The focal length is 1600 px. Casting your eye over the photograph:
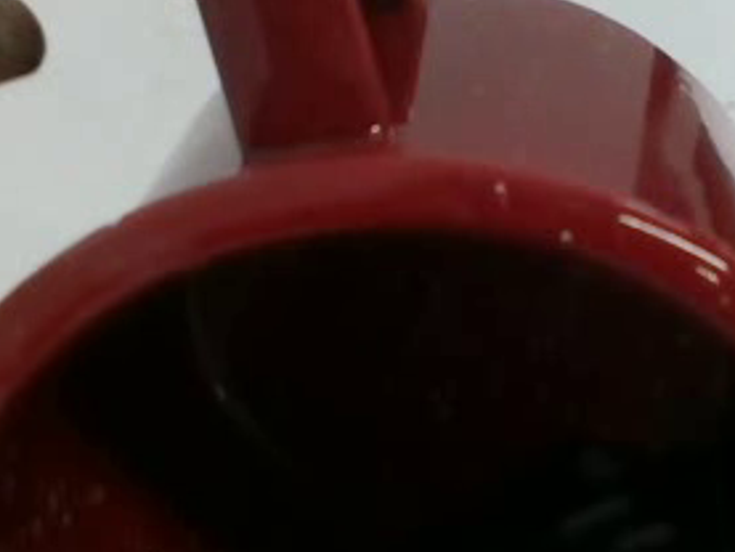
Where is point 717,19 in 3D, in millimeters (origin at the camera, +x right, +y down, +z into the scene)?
(130, -95, 583)

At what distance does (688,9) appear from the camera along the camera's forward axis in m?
0.584

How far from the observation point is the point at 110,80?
53.0 cm

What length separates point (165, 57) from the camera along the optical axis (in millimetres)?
538

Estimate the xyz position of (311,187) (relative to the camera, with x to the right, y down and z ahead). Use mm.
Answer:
(-4, -7, 126)

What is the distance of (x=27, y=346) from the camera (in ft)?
0.440

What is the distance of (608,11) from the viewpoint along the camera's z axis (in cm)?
57.7

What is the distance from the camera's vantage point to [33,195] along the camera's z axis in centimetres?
50.3

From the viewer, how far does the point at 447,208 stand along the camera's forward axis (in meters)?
0.125

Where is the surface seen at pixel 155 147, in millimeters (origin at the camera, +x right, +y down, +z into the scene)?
(-67, -41, 519)

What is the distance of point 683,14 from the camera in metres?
0.582

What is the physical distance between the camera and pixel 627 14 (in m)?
0.578
